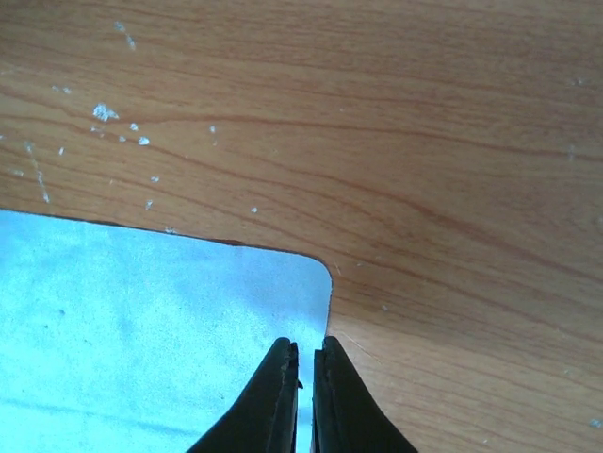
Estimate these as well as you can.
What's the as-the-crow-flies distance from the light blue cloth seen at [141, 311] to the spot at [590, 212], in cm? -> 14.6 cm
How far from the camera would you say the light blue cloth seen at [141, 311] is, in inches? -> 5.1 in
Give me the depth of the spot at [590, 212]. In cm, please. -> 10.6 cm
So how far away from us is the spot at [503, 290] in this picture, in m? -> 0.112 m
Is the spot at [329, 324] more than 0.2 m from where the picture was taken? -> no
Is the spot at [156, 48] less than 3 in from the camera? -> no
